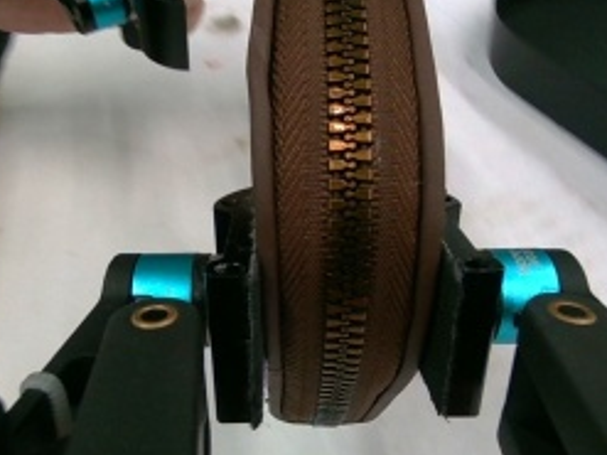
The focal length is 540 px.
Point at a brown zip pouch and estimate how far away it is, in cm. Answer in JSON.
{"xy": [345, 119], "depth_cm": 7.9}
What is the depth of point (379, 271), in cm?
8.3
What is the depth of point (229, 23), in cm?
38.1
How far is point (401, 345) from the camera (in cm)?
9.0
